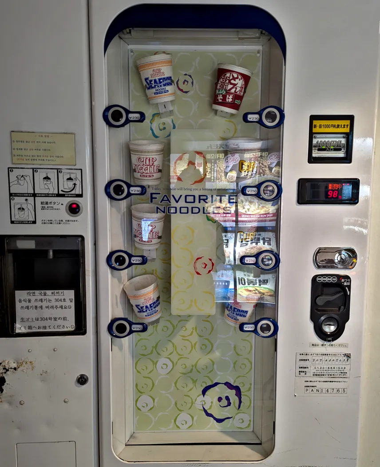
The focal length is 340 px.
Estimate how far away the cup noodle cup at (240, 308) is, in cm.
111.8
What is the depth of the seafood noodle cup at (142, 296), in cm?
108.5
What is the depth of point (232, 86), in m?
1.037
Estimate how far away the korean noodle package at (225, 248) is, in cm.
111.4
